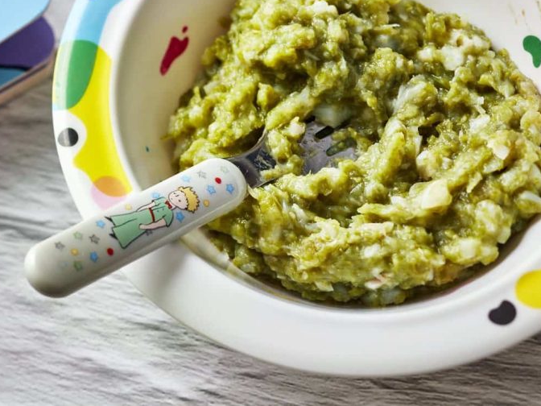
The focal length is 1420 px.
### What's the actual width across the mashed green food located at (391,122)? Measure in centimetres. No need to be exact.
My estimate is 10 cm.

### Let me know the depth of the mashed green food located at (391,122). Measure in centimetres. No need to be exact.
Approximately 42 cm.

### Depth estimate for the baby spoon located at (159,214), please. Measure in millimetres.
383 mm, roughly.

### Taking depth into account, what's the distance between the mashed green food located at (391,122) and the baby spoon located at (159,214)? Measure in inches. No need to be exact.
Approximately 3 in.

